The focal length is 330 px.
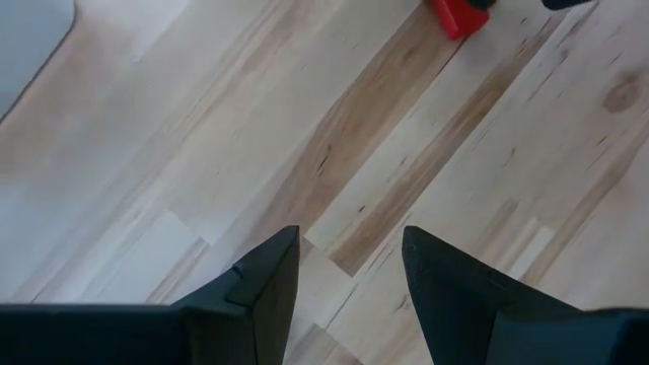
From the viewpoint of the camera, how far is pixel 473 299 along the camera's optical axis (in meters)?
0.067

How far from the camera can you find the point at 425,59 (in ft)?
0.781

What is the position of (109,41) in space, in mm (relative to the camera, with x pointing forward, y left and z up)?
(247, 165, 110)

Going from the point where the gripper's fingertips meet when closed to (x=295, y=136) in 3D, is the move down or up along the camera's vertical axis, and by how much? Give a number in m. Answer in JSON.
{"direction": "up", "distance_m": 0.054}

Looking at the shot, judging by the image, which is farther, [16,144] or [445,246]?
[16,144]

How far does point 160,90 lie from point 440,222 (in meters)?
0.225

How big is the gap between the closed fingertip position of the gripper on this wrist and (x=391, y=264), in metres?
0.128

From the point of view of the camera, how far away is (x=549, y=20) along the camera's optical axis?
0.778ft

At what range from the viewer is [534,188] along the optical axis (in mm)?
228

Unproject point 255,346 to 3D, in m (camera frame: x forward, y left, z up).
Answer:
(0.057, 0.013, -0.028)

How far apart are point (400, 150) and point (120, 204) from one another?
206 millimetres

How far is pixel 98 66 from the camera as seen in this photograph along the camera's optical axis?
24.5cm

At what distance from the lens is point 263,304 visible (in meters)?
0.061

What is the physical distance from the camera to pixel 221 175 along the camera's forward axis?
0.236 metres

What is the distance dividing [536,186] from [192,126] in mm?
250

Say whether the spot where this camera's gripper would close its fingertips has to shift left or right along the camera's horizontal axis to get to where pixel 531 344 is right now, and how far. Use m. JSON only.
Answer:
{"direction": "right", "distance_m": 0.023}

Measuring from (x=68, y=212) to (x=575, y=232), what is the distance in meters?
0.361

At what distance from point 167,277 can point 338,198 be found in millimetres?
133

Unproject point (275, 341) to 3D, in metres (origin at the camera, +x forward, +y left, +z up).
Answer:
(0.074, 0.012, -0.035)

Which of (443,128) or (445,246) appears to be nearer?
(445,246)

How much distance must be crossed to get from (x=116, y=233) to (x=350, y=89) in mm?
199

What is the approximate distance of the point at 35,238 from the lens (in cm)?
23.7

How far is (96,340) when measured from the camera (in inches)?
1.37

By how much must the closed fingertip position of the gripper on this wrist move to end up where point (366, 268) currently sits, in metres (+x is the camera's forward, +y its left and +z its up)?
(0.118, -0.017, -0.038)

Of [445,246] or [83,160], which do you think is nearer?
[445,246]
